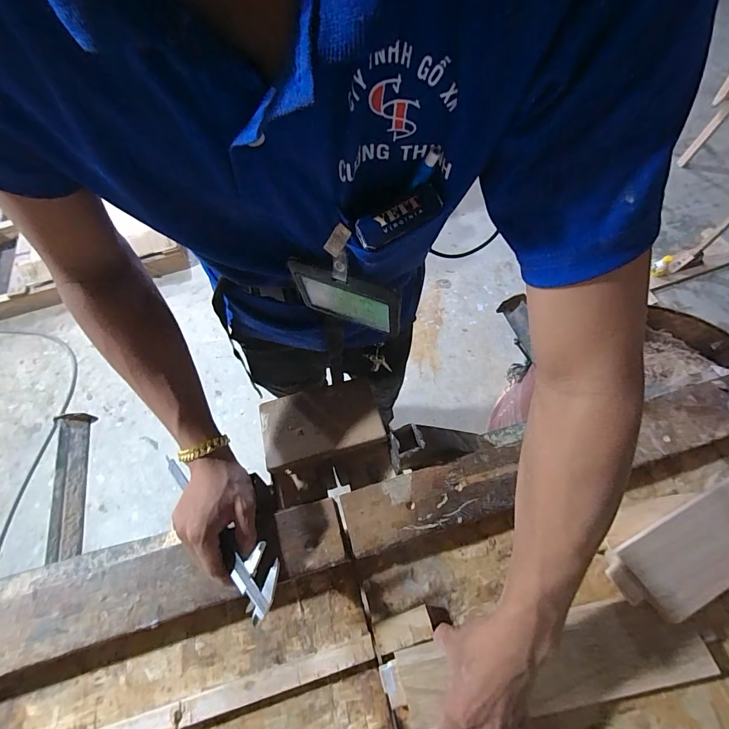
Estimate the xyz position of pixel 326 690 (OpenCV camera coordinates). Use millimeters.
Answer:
(-39, 340, 379)

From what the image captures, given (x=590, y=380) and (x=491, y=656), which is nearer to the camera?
(x=590, y=380)

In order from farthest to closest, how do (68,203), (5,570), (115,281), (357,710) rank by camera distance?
(5,570) > (357,710) > (115,281) > (68,203)

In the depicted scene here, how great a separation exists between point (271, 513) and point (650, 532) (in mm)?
440

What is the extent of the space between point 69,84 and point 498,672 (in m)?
0.481

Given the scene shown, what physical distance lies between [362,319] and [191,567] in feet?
1.066

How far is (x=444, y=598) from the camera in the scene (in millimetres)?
412

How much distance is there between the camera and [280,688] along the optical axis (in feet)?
1.192

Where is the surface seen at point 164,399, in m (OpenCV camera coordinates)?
(-0.202, 0.036, 0.366)

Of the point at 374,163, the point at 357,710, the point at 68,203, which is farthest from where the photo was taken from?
the point at 357,710

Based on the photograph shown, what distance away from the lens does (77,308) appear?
327 millimetres

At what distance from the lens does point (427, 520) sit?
0.411 m

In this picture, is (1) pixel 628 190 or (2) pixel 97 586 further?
(2) pixel 97 586

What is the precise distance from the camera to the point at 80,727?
371 millimetres

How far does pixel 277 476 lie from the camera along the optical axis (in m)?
0.480

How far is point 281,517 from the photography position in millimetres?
416

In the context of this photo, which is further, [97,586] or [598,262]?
[97,586]

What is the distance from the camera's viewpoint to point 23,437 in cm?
130.3

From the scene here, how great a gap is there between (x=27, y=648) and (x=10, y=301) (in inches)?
64.24

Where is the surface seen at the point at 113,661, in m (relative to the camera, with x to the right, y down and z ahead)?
(-0.271, 0.320, 0.392)

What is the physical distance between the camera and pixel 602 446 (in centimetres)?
23.5

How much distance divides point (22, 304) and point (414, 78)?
76.90 inches

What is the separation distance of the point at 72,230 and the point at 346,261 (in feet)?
0.767
